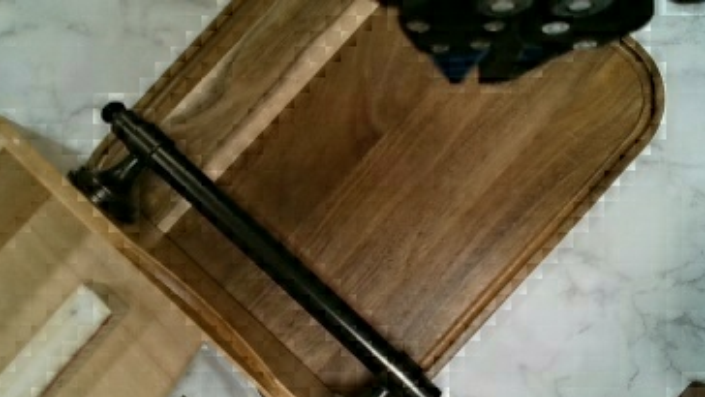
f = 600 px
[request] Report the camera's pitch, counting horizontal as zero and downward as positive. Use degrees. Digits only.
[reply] 81
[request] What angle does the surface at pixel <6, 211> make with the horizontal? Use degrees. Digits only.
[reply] 90
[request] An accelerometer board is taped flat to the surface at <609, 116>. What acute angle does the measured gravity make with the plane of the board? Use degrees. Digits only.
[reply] 87
